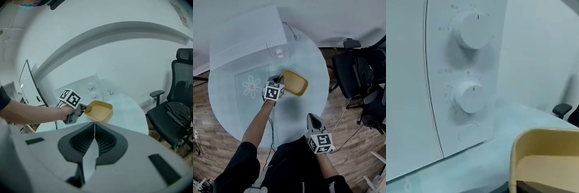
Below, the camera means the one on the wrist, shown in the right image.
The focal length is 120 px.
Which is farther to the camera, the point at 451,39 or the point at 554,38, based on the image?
the point at 554,38

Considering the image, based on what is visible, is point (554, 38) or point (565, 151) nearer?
point (565, 151)

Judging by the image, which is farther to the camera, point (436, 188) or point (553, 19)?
point (553, 19)

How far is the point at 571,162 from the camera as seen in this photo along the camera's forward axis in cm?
10.9

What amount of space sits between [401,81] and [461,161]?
15.0cm

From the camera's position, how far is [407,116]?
13.4 cm

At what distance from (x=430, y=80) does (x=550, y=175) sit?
170mm

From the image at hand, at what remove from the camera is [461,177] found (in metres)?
0.167

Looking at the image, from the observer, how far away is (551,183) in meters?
0.099

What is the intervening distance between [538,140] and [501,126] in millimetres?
179

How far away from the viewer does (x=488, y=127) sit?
21.3 centimetres

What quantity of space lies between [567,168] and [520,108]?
29.2 centimetres

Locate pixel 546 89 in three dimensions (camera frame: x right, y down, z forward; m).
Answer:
(0.470, -0.069, 0.849)

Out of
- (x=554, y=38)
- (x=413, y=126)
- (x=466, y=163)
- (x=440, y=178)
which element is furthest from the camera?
(x=554, y=38)

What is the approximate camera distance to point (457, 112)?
0.169m

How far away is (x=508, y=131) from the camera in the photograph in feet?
0.905

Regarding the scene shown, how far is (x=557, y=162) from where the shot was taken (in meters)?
0.113

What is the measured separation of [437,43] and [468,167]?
0.584 ft

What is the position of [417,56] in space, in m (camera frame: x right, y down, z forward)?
(-0.065, -0.041, 0.122)

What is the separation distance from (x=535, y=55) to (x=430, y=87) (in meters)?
0.699

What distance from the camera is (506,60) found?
0.613m

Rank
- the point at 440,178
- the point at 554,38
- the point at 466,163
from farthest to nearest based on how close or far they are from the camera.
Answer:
1. the point at 554,38
2. the point at 466,163
3. the point at 440,178

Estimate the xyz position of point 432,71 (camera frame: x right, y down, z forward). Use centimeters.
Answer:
(-5.3, -2.8, 13.5)
